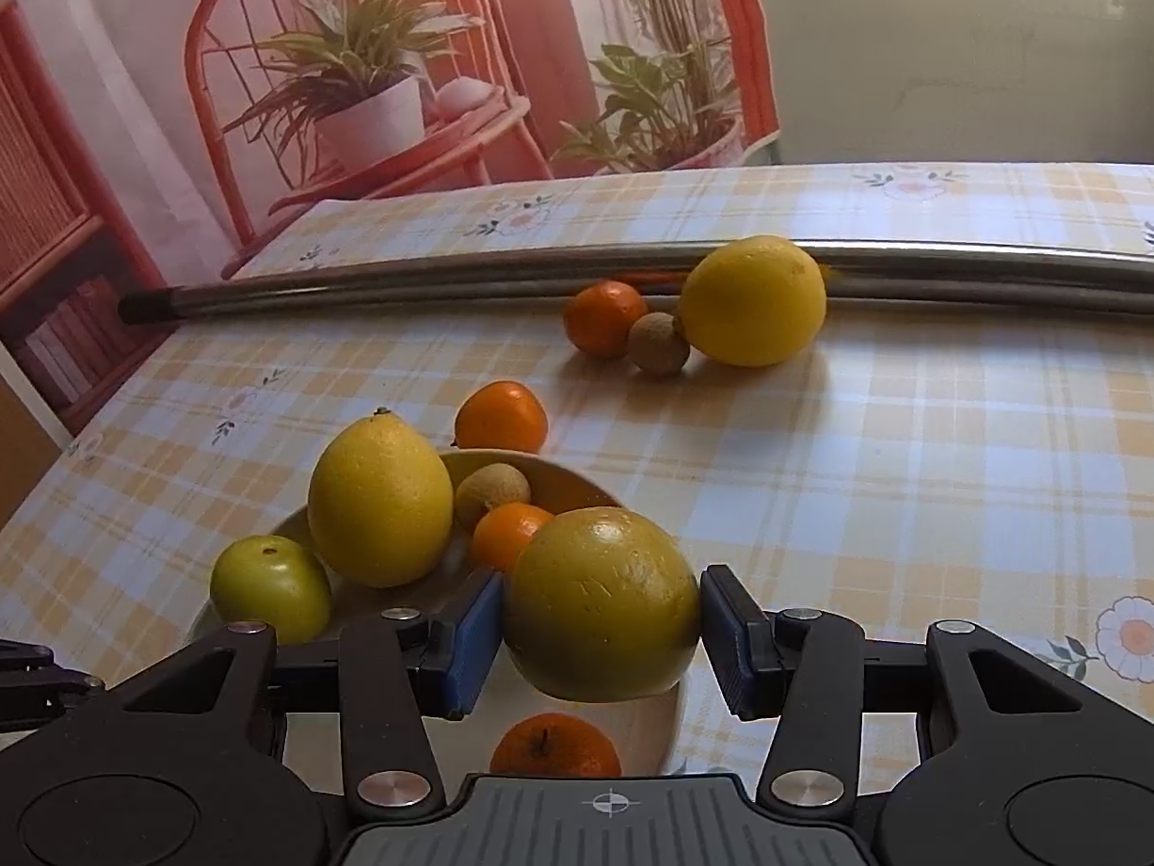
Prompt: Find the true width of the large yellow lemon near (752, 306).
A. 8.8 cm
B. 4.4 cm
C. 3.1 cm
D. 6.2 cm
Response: D

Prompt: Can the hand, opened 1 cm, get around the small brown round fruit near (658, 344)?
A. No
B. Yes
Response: A

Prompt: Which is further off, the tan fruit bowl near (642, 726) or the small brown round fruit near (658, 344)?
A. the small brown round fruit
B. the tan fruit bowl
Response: A

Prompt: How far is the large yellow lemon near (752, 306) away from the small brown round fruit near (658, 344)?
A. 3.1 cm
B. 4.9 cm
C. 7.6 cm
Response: B

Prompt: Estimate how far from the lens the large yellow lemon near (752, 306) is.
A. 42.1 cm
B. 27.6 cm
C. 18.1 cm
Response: B

